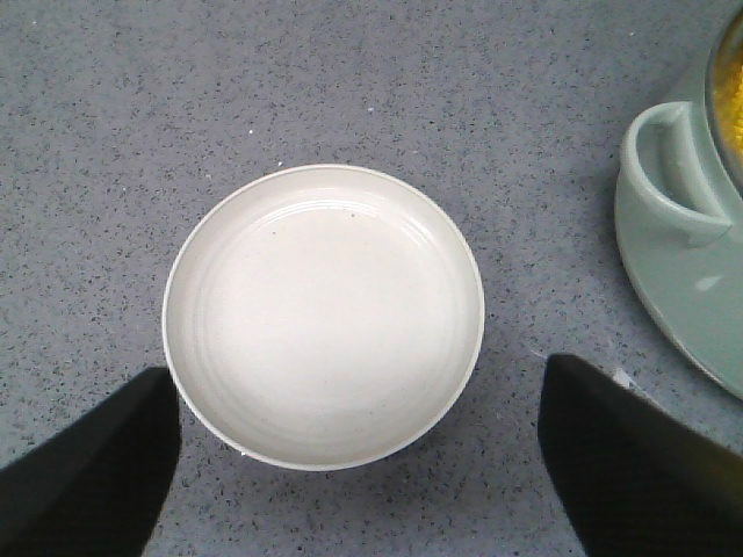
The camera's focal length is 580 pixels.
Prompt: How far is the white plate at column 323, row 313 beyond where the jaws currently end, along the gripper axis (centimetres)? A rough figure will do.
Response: 23 centimetres

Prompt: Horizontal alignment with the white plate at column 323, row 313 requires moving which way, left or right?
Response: left

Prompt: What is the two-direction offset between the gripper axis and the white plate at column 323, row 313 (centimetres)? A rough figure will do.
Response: 2 centimetres to the left, 10 centimetres down

